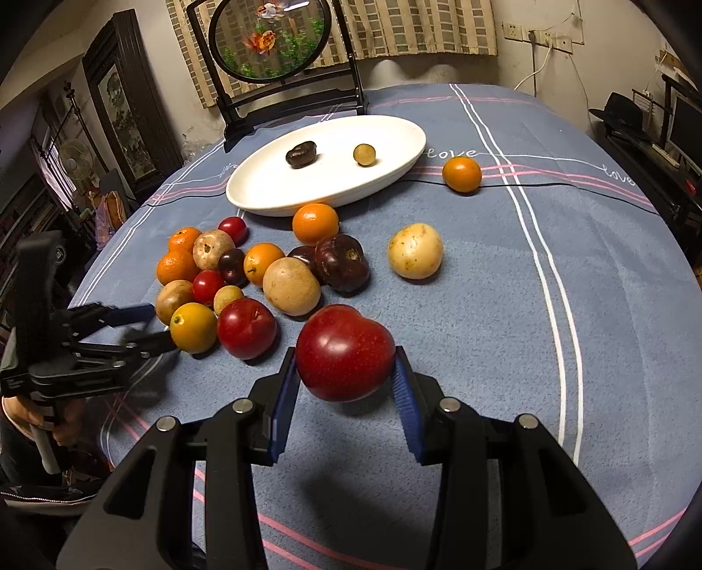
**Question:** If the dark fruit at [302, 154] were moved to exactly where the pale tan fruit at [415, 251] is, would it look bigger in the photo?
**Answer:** yes

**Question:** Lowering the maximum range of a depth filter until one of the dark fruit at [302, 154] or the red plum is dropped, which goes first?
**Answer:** the dark fruit

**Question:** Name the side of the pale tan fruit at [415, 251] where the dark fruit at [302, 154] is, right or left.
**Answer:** left

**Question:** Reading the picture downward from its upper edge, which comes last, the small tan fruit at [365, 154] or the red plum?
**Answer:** the red plum

